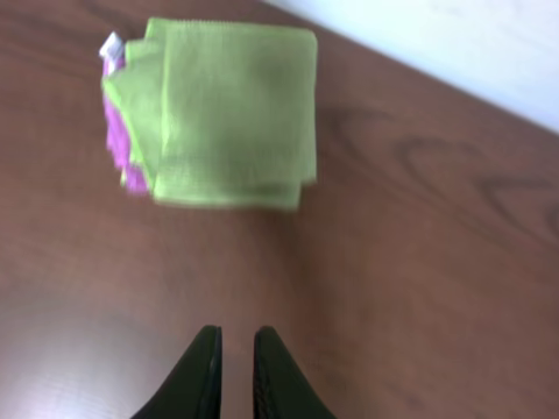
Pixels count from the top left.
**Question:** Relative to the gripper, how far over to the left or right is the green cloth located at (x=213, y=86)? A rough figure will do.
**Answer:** 17 mm left or so.

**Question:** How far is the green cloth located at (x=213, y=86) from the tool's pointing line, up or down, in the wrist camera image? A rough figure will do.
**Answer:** I'd say 29 mm up.

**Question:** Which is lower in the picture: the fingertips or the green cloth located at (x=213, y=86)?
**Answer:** The fingertips are lower in the picture.

